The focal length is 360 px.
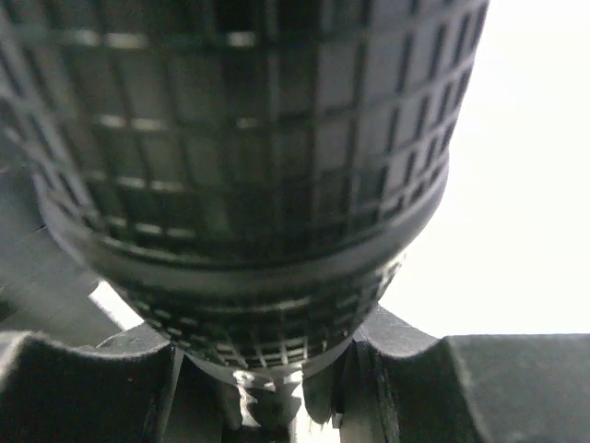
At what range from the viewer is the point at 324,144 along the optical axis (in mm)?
43

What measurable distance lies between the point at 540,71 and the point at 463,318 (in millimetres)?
314

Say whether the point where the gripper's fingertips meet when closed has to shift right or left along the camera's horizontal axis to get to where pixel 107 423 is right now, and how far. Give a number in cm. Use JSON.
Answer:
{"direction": "left", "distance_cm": 1.8}

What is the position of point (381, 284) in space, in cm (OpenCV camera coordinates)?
(1.5, 1.1, 6.4)

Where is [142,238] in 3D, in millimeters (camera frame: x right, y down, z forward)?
(-21, 2, 50)

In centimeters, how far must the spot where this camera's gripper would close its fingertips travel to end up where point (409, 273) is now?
43.3

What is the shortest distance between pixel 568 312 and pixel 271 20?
57.4cm

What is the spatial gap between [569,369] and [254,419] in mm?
81

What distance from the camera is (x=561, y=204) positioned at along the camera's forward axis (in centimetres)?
42.5

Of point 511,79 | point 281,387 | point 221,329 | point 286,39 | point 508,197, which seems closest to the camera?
point 286,39

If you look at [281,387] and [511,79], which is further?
[511,79]

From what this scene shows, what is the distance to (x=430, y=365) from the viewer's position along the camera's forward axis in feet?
0.127

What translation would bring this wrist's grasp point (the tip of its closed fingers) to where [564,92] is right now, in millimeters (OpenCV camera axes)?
(288, -158, 229)

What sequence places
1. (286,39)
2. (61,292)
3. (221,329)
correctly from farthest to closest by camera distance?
(61,292)
(221,329)
(286,39)

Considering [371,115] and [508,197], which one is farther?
[508,197]

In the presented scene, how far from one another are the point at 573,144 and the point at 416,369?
0.460 meters

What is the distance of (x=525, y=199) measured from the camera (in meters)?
0.469

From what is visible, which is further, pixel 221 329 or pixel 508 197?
pixel 508 197

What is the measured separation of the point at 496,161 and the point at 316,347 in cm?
50.7

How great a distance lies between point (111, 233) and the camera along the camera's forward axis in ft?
0.165

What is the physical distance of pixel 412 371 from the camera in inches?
1.72

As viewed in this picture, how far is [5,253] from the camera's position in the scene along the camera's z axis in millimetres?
141

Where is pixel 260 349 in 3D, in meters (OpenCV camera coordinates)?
(-0.007, 0.023, 0.066)

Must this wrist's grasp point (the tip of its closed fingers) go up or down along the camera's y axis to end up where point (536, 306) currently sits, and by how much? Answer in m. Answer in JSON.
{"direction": "down", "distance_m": 0.096}

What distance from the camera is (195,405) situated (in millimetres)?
73

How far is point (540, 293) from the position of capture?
0.496m

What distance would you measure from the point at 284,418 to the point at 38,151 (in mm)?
81
